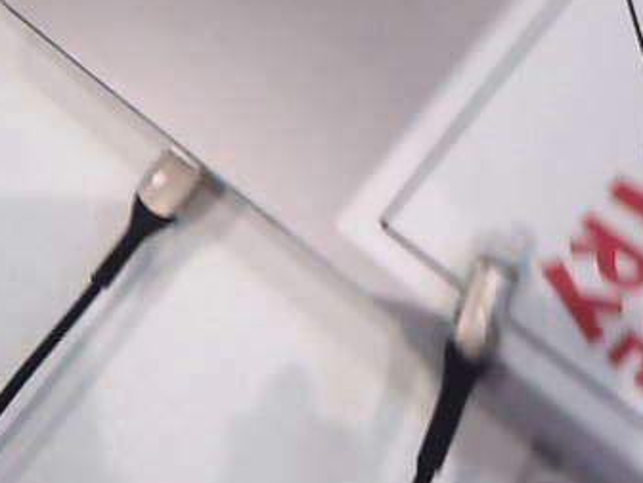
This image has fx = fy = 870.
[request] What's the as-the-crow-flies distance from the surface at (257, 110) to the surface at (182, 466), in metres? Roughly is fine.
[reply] Approximately 0.09m.
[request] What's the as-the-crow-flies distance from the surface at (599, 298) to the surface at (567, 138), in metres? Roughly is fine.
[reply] Approximately 0.03m.
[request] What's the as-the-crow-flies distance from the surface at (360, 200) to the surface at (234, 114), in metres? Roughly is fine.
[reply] Approximately 0.04m.
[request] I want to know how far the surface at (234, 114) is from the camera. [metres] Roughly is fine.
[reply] Approximately 0.21m.
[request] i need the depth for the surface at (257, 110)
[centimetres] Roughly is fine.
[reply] Approximately 21cm.
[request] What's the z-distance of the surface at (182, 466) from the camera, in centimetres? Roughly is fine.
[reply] Approximately 22cm.
